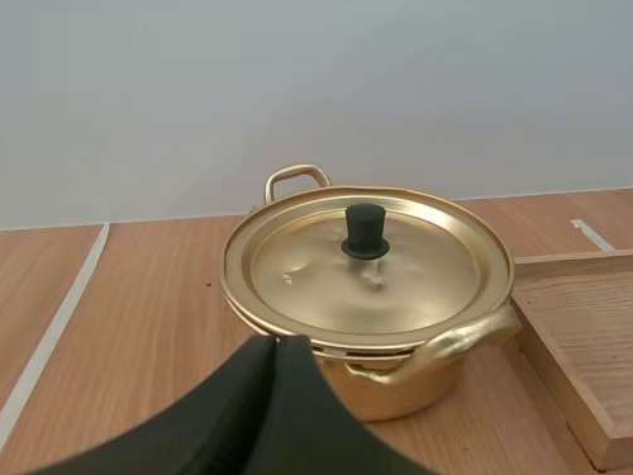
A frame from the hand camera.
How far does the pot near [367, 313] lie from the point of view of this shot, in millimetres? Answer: Close to 245 mm.
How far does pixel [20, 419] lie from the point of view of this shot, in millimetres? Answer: Close to 284 mm.
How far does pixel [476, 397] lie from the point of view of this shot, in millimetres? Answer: Close to 286 mm.
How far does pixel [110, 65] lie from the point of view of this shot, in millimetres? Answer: Close to 410 mm.
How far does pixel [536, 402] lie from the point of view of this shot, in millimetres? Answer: Close to 281 mm.
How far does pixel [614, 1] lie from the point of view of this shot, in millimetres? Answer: Close to 419 mm.
